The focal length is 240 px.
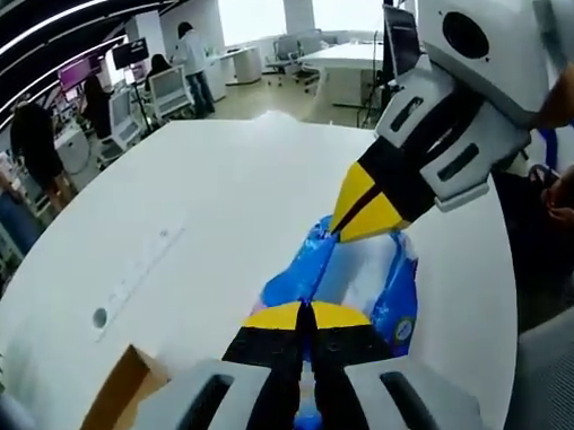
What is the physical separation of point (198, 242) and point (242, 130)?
16.89 inches

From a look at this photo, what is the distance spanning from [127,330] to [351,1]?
5061 millimetres

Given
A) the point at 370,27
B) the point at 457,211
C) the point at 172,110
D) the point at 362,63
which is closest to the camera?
the point at 457,211

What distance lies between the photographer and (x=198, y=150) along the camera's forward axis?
0.647 m

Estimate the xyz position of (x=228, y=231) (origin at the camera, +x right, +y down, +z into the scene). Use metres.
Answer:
(-0.099, 0.029, 0.399)

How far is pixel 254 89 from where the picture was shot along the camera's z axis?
12.715ft

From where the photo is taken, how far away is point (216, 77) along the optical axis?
138.29 inches

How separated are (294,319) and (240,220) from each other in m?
0.335

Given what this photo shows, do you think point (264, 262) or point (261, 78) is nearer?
point (264, 262)

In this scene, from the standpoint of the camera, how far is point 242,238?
385 mm

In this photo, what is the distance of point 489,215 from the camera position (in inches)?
12.62

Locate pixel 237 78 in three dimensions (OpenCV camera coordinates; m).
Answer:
(-1.037, -2.685, 4.143)

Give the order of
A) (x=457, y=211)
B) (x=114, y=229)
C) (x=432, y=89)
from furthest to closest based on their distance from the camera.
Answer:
1. (x=114, y=229)
2. (x=457, y=211)
3. (x=432, y=89)

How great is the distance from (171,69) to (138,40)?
1.302 m

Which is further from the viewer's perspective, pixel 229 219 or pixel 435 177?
pixel 229 219

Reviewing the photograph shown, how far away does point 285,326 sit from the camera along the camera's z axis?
8.6 cm

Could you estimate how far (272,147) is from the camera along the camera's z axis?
585 mm

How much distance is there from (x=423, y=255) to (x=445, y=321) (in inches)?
4.18

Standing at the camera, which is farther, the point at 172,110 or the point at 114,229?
the point at 172,110

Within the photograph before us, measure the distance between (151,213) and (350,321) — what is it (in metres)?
0.501

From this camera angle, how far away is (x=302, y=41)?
3.214 metres

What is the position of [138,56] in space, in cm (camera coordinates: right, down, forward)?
(-227.3, -223.3, 243.3)

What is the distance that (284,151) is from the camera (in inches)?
22.03
